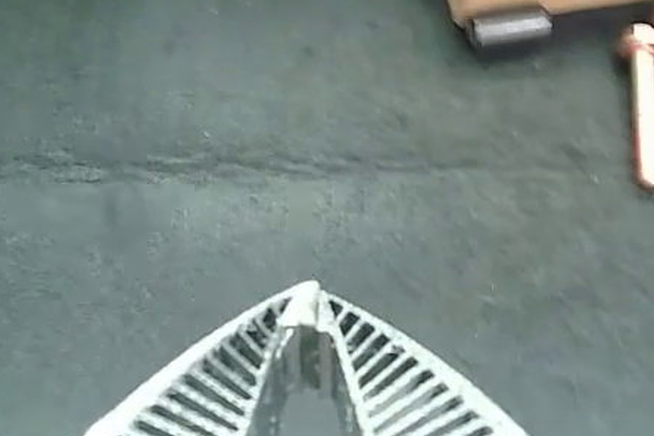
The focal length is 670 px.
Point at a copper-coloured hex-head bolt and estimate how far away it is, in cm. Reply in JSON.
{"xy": [640, 44], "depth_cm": 29.8}
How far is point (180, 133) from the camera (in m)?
0.292
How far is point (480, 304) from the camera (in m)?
0.273
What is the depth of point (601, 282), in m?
0.276
